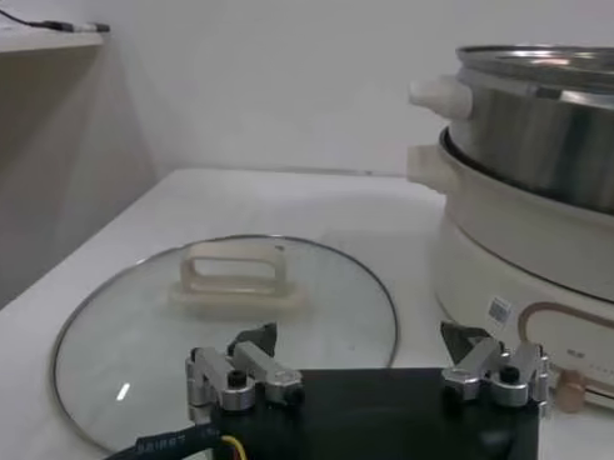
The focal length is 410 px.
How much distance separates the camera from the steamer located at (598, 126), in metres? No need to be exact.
0.21 m

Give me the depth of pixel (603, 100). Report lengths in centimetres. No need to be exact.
20 cm

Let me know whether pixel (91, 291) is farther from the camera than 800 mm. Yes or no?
no

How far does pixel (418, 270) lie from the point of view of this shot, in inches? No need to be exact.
17 in

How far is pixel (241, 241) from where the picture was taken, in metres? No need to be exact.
0.50 m

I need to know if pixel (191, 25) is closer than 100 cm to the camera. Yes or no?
yes

